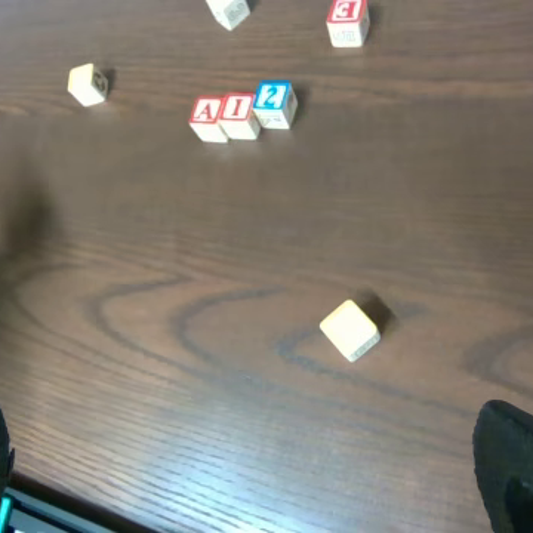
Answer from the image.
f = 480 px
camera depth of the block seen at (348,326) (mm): 337
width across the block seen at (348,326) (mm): 36
